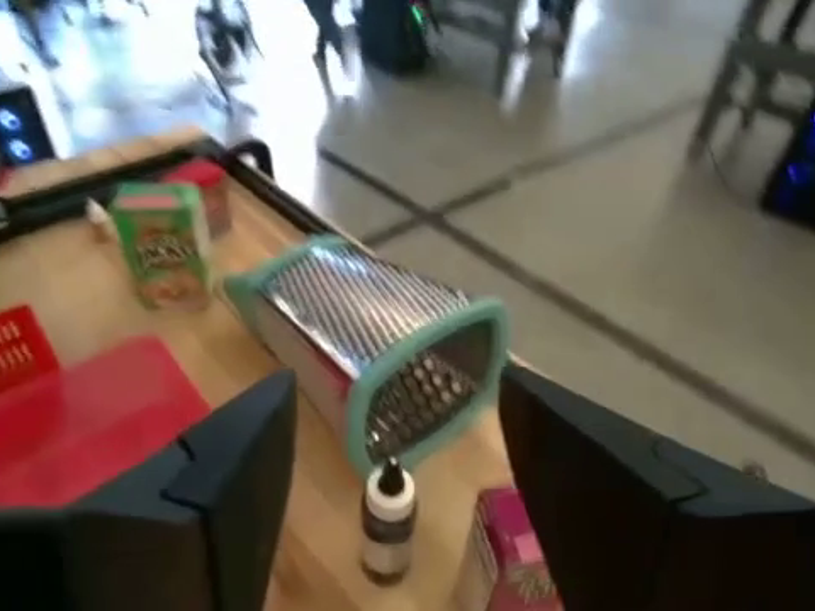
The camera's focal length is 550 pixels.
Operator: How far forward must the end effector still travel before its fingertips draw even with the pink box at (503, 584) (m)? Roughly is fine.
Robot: 0.11 meters
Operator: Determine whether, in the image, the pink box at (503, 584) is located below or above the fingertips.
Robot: below
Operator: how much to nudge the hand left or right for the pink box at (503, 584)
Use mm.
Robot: 61 millimeters right
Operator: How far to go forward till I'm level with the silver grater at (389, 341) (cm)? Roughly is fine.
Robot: 24 centimeters
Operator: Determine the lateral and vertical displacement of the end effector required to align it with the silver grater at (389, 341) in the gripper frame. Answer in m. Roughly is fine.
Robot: 0.01 meters right, 0.10 meters down
